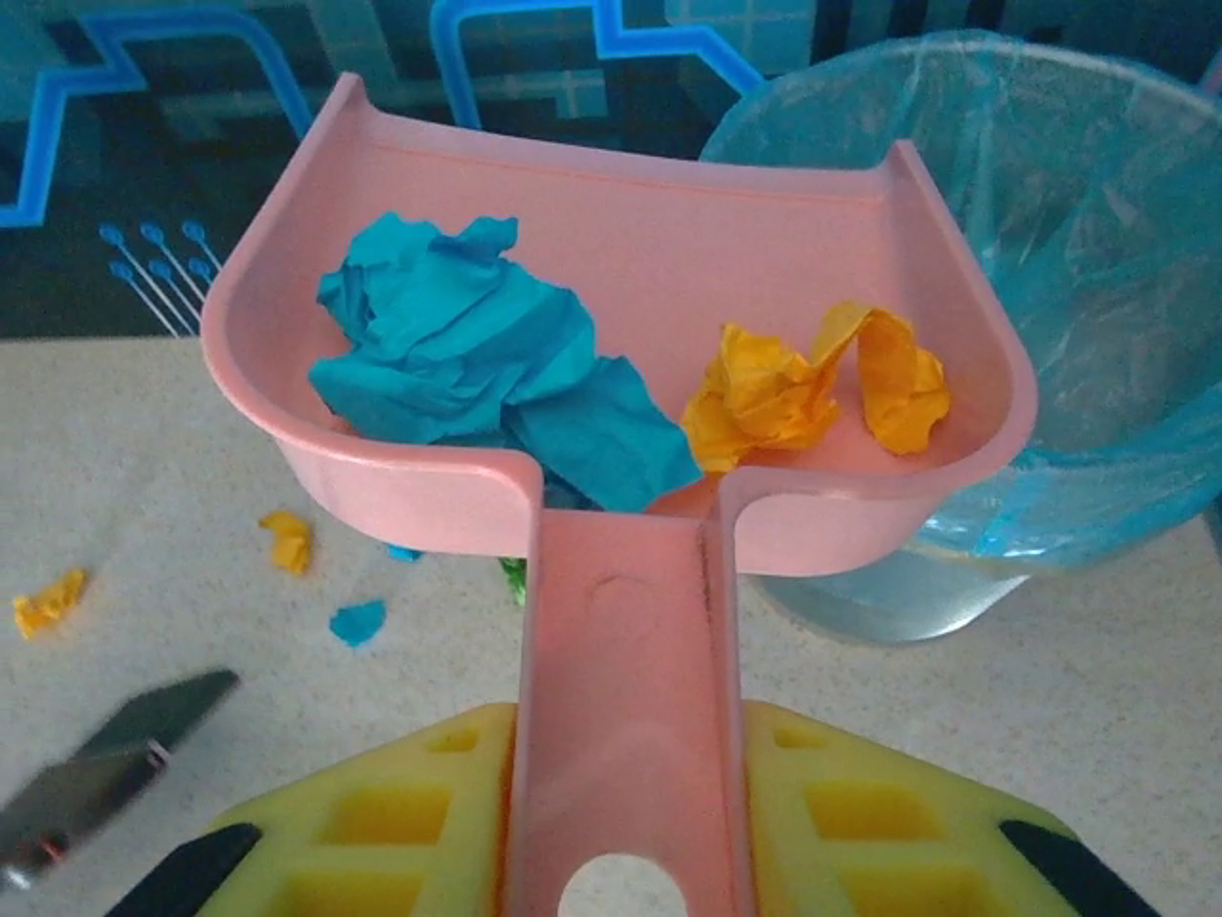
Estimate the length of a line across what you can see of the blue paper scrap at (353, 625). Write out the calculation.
Physical span ≈ 3.8 cm
Opposite edges: (333, 630), (385, 619)
Apparent span = √((385 - 333)² + (630 - 619)²) = 53 px
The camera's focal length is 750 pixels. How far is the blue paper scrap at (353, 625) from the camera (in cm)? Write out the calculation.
Depth = focal length · physical span / apparent span = 750 · 3.8 / 53 = 53.8 cm
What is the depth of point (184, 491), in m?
0.626
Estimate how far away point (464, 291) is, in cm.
12.9
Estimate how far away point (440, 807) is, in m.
0.070
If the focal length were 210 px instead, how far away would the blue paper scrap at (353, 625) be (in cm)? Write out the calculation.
Depth = focal length · physical span / apparent span = 210 · 3.8 / 53 = 15.1 cm
